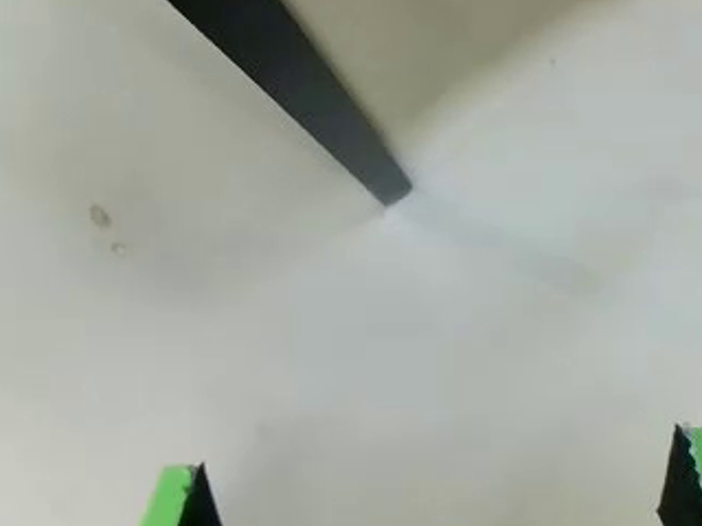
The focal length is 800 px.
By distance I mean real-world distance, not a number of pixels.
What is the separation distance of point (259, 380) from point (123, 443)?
0.054 meters

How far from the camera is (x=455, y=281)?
245 mm

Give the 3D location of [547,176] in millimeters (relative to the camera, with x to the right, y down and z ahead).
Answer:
(61, -27, 243)

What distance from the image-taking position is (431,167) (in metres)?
0.250

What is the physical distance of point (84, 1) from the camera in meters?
0.278

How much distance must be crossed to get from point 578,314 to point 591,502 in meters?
0.059

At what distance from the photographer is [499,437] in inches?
9.40

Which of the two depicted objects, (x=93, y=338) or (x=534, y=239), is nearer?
(x=534, y=239)

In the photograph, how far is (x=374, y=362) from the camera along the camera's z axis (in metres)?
0.248

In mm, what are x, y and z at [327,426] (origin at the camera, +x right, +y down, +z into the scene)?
(-8, 52, 248)

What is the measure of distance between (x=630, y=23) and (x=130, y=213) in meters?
0.180

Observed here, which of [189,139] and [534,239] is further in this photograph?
[189,139]

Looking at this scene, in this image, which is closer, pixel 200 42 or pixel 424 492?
pixel 424 492

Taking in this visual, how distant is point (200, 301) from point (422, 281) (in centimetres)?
7.3

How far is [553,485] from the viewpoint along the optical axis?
23.4 centimetres

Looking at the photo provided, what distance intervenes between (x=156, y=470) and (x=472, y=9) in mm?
186

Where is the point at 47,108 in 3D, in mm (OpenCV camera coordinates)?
(-113, -56, 277)

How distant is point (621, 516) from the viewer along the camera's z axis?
0.229 metres

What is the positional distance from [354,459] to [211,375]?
0.054m

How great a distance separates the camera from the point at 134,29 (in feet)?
0.895

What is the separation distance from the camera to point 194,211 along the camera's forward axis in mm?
262
